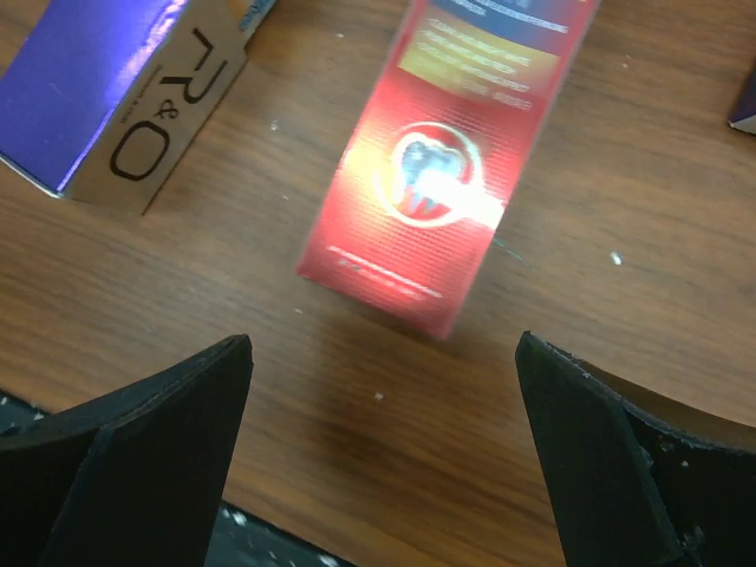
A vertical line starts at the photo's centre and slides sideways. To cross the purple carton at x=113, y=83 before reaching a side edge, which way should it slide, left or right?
left
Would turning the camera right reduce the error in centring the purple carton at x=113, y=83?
no
